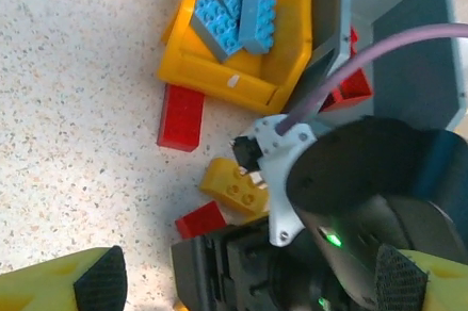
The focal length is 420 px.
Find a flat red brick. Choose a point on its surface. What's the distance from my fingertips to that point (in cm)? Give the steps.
Where the fingertips would meet: at (251, 269), depth ≈ 9.3 cm
Flat red brick: at (180, 118), depth ≈ 35.3 cm
Forward = object depth - fingertip depth = 35.3 - 9.3 = 26.0 cm
Right of the fingertips ≈ -5.7 cm
Down from the fingertips ≈ -3.3 cm
Straight-line distance = √(forward² + right² + down²) = √(26.0² + (-5.7)² + (-3.3)²) = 26.8 cm
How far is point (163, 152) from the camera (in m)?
0.356
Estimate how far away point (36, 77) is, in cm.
32.8
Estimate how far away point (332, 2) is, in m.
0.379
